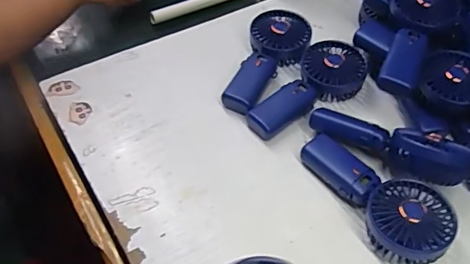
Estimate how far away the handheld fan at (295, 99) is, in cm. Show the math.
Opposite edges: (245, 117), (363, 57)
True span ≈ 17.3 cm
Span in pixels = √((363 − 245)² + (117 − 57)²) = 132 px
Focal length ≈ 460 px
Distance from the camera = focal length × true span ÷ span in pixels = 460 × 17.3 ÷ 132 = 60.3 cm
